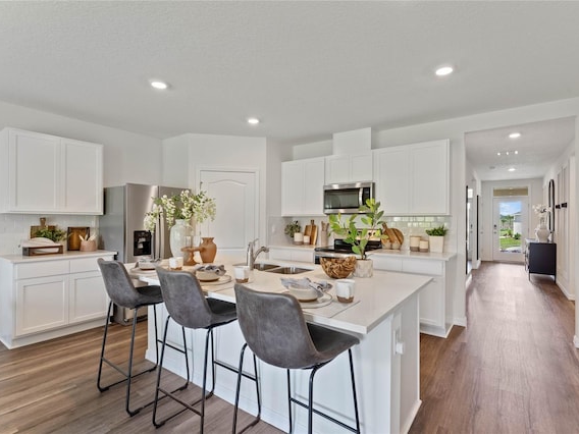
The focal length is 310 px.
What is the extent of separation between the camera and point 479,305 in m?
4.57

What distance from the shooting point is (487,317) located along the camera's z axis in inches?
157

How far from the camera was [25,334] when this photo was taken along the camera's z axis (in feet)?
10.3

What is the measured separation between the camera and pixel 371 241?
4305 millimetres

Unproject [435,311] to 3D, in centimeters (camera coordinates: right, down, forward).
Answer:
(160, 103, 331)

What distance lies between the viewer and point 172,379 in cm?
251

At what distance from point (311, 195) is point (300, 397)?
3.09m

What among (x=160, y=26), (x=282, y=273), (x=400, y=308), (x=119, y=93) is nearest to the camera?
(x=400, y=308)

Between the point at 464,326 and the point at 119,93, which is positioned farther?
the point at 464,326

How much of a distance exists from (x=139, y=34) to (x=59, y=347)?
10.0ft

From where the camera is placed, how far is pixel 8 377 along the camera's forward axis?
2.58m

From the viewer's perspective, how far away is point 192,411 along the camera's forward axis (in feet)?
6.47

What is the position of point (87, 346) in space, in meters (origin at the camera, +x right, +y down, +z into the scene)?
(-2.04, 1.32, 3.17)

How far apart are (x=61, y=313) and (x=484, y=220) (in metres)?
10.3

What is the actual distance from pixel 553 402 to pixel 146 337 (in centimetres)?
361

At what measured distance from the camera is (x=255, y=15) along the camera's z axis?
184 centimetres

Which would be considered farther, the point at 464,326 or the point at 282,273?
the point at 464,326

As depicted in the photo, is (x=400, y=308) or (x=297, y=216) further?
(x=297, y=216)

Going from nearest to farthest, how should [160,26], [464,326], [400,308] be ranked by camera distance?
[400,308] → [160,26] → [464,326]

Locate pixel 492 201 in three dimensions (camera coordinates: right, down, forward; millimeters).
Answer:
(6160, -478, 9136)

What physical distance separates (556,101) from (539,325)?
8.46 feet

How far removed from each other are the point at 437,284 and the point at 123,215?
3701 millimetres

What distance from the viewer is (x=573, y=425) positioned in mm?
1900
